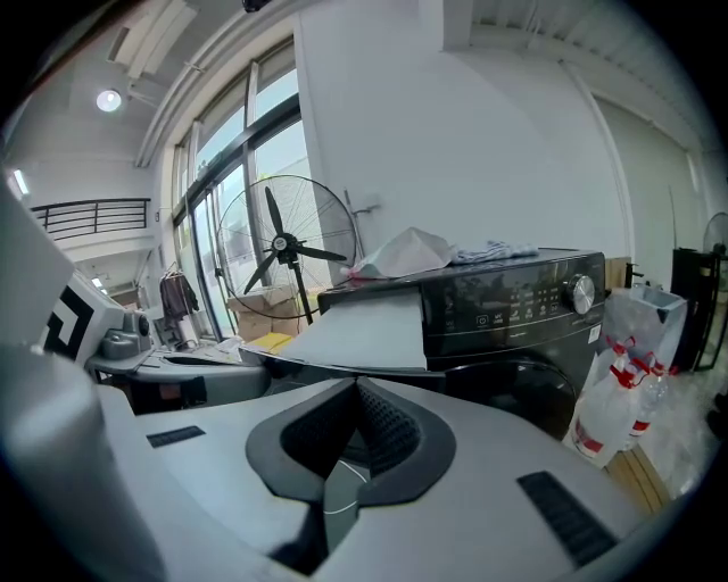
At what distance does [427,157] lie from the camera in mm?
767

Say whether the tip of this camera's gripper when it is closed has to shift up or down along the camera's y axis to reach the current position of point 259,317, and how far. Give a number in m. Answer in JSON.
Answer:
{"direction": "down", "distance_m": 0.135}

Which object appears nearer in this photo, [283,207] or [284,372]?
[284,372]

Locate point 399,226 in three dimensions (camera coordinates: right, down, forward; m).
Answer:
(0.216, -0.371, 0.913)

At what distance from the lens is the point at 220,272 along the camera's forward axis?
6.051 feet

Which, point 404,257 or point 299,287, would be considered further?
point 299,287

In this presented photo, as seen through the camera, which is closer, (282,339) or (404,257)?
(404,257)

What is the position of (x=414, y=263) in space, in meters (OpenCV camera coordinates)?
(0.100, -0.056, 0.310)

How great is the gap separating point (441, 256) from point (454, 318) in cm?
14.8

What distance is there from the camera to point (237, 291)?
187.6cm

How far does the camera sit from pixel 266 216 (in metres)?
1.485

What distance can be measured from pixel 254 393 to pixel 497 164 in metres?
1.264

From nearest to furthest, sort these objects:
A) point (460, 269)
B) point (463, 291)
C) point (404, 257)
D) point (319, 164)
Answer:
point (463, 291), point (460, 269), point (404, 257), point (319, 164)

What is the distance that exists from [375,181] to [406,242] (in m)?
0.796

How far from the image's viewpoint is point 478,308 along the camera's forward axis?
224 millimetres

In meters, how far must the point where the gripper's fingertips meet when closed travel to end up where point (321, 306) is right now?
0.241

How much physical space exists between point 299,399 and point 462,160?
1.157 metres

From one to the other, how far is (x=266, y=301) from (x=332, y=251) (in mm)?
585

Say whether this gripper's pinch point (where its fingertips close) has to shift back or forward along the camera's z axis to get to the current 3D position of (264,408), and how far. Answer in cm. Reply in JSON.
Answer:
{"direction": "back", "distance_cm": 4.1}

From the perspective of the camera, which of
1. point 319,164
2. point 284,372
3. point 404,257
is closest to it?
point 284,372

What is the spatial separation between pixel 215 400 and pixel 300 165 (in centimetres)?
177.5

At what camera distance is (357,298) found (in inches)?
11.78

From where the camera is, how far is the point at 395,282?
26.8cm

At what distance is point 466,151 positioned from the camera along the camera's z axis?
0.692m

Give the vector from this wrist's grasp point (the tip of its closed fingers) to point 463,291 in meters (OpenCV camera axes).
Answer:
(0.156, -0.055, 0.122)

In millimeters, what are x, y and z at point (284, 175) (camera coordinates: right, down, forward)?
(-395, -609, 747)

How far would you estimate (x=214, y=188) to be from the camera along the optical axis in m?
1.634
